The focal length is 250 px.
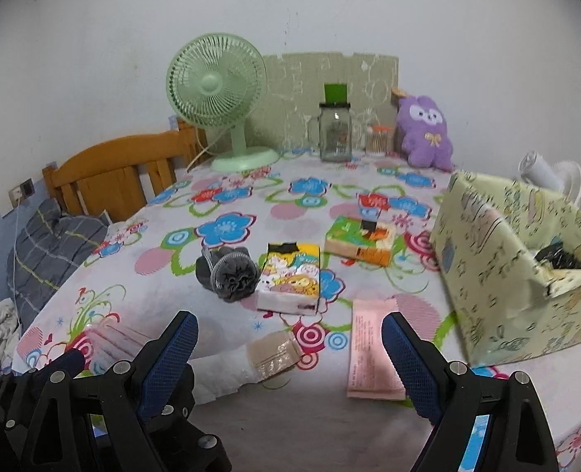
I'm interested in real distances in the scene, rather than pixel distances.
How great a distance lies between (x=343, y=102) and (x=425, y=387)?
22.54 inches

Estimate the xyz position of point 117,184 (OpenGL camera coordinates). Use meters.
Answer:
(-0.662, 0.203, -0.799)

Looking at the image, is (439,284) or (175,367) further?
(439,284)

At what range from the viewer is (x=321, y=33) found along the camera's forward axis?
0.52m

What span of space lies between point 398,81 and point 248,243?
2.011 ft

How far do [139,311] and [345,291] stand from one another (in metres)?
0.21

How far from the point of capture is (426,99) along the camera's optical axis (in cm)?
54.8

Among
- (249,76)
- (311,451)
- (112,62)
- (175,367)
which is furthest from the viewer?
(112,62)

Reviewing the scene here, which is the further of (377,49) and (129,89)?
(129,89)

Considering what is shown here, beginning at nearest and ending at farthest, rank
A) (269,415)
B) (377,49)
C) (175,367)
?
(175,367), (269,415), (377,49)

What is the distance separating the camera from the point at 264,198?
42.1 cm

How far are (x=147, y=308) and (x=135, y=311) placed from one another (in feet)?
0.05

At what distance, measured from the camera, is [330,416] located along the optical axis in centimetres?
13.1

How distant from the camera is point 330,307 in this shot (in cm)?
21.3

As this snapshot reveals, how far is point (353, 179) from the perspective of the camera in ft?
1.56

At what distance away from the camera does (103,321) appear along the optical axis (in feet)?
0.66

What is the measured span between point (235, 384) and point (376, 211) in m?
0.30

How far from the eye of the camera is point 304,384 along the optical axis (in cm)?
15.3

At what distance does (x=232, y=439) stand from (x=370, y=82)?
29.89 inches

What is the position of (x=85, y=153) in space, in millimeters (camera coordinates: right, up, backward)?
(-822, 344, -732)

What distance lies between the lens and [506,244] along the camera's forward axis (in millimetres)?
115

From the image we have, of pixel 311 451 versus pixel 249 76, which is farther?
pixel 249 76

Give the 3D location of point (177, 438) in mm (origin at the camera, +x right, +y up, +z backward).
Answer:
(-42, -74, -64)
